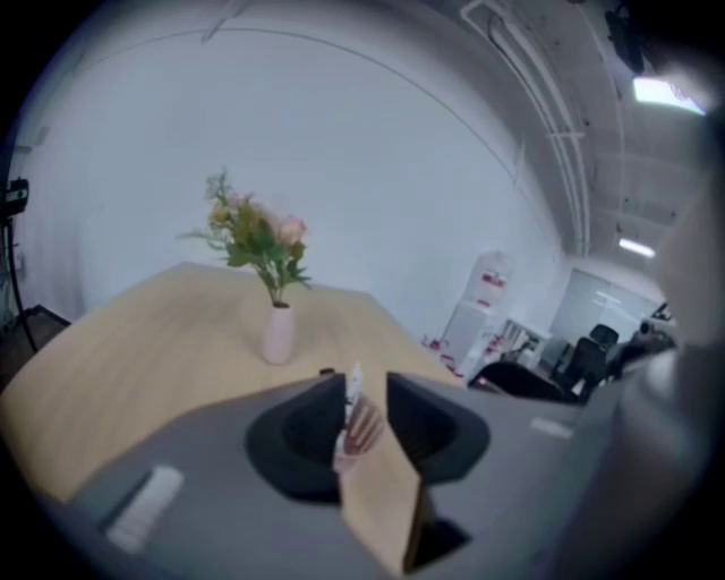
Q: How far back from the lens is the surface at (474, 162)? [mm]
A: It's roughly 985 mm from the lens.
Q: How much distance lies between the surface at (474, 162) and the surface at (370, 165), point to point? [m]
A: roughly 0.883 m
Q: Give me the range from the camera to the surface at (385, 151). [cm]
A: Looks like 77.6 cm.
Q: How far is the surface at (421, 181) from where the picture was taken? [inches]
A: Somewhere near 35.8 in.
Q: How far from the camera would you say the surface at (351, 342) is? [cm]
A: Maybe 47.7 cm.
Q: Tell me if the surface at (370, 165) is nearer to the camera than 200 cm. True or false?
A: True.
